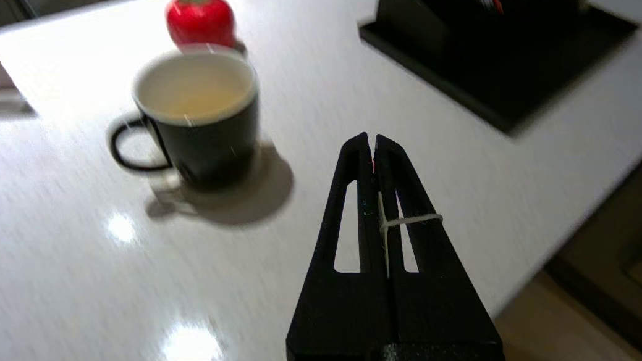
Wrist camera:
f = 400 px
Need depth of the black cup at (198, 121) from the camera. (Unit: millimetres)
~289 millimetres

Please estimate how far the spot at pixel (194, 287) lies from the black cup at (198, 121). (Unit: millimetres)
~124 millimetres

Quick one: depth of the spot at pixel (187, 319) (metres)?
~0.292 metres

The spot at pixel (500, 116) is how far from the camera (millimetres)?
~427 millimetres

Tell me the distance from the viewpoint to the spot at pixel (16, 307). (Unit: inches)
~11.4 inches

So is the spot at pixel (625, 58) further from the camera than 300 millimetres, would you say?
yes

